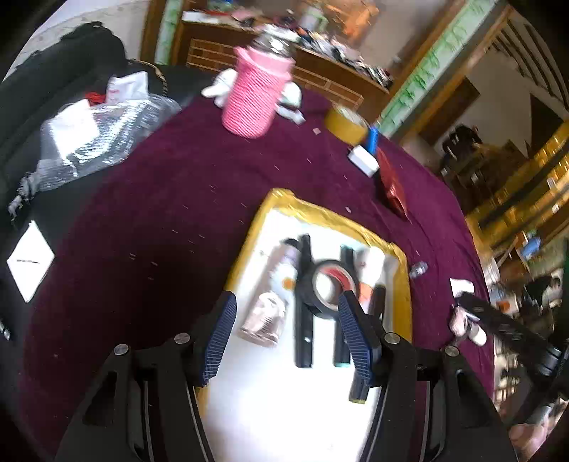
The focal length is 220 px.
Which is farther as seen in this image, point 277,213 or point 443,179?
point 443,179

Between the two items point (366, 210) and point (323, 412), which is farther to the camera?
point (366, 210)

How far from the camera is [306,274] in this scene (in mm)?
205

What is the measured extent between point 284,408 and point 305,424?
0.094 ft

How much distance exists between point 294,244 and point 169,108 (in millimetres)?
762

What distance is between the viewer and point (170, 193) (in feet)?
0.725

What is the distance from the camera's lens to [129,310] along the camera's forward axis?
15.1cm

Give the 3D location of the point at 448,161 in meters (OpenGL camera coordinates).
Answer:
(2.432, 1.181, -2.416)

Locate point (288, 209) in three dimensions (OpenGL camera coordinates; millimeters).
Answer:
(3, 33, -233)

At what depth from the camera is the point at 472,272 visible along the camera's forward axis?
0.440 metres

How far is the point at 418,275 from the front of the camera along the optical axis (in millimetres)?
324

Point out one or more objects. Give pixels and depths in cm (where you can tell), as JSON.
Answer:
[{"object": "pale tube", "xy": [273, 295], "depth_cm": 19.9}, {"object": "black tape roll", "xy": [325, 289]}, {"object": "purple tabletop", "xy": [160, 198], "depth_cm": 21.3}, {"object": "pink knitted holder", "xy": [254, 95], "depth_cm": 25.2}, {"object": "yellow-edged tray", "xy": [249, 241], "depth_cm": 17.8}]

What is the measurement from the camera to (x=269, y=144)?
331 mm

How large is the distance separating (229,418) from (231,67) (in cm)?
126.3

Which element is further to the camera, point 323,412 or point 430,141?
point 430,141

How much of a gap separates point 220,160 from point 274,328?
0.223 metres

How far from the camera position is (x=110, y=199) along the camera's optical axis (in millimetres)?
185

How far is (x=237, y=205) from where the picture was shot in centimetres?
25.0
